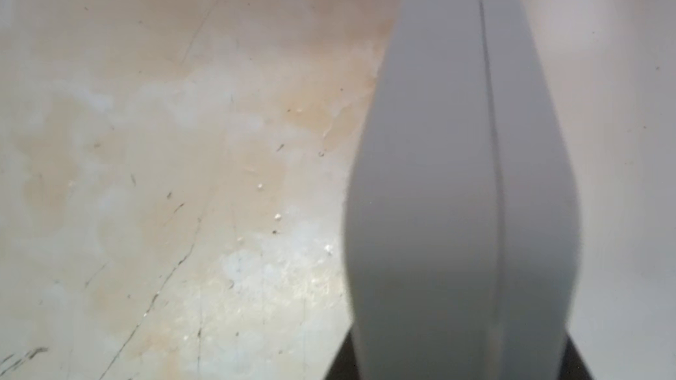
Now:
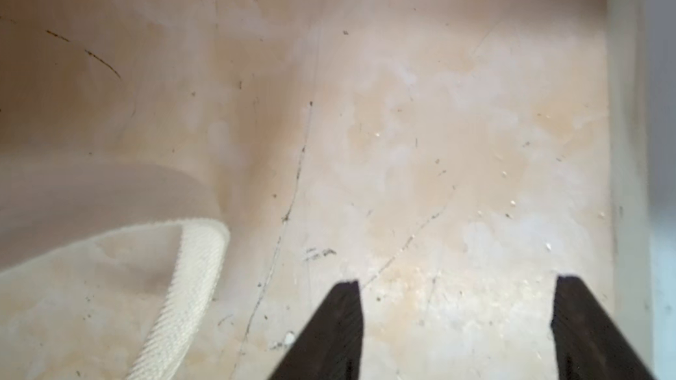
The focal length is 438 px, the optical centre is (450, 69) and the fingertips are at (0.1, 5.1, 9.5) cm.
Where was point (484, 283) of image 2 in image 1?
[263, 313]
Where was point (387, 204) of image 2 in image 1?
[110, 267]
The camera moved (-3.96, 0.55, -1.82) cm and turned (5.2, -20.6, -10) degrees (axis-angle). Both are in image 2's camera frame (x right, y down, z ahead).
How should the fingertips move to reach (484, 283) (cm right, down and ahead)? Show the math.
Same point in image 1: (263, 313)
Lens distortion: small
Without the rotation = (263, 313) rotated by (-5.2, 20.6, 10) degrees = (385, 319)
Shift in x = 385 - 484 = -99 px
Pixels from centre = 385 - 450 = -65 px
Depth = (focal length · move right - pixels from centre · move ahead) / shift = (438 · (-3.96) - (-65) · (-1.82)) / (-99) = (-1734.48 - 118.3) / (-99) = -1852.78 / (-99) = 18.7 cm
Right of the camera ≈ 1.4 cm
Down from the camera ≈ 8.5 cm
From the fingertips = (right, down, depth) - fingertips = (1.4, 8.5, 18.7) - (0.1, 5.1, 9.5) = (1.3, 3.4, 9.2) cm
Between the fingers? no
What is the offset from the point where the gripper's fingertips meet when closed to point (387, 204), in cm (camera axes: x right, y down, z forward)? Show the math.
Same point in image 1: (110, 267)
Lens distortion: small
Without the rotation = (110, 267) rotated by (-5.2, 20.6, 10) degrees = (281, 233)
Shift in x = 281 - 387 = -106 px
Pixels from centre = 281 - 450 = -169 px
Depth = (focal length · move right - pixels from centre · move ahead) / shift = (438 · (-3.96) - (-169) · (-1.82)) / (-106) = (-1734.48 - 307.58) / (-106) = -2042.06 / (-106) = 19.3 cm
Right of the camera ≈ -2.8 cm
Down from the camera ≈ 5.5 cm
From the fingertips = (right, down, depth) - fingertips = (-2.8, 5.5, 19.3) - (0.1, 5.1, 9.5) = (-2.9, 0.4, 9.8) cm
Between the fingers? no
